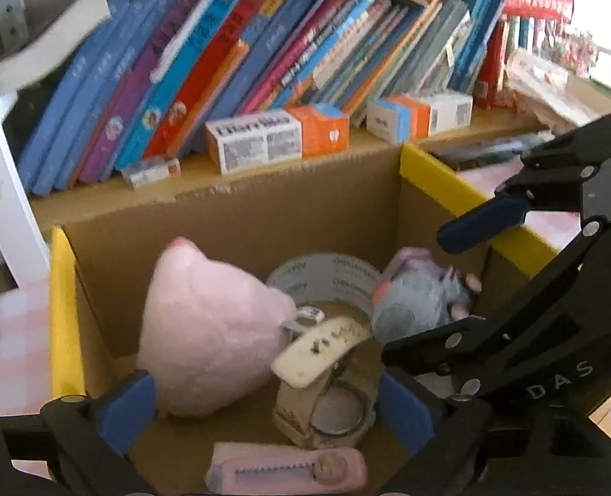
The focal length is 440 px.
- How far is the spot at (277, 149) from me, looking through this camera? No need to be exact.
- About 435 millimetres from the camera.
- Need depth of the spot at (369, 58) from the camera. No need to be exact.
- Maybe 490 millimetres.
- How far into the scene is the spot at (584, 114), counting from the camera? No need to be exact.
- I'd estimate 450 millimetres.
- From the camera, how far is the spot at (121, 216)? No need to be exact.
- 233 millimetres from the camera.
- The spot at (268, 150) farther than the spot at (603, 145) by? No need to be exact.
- About 277 millimetres.
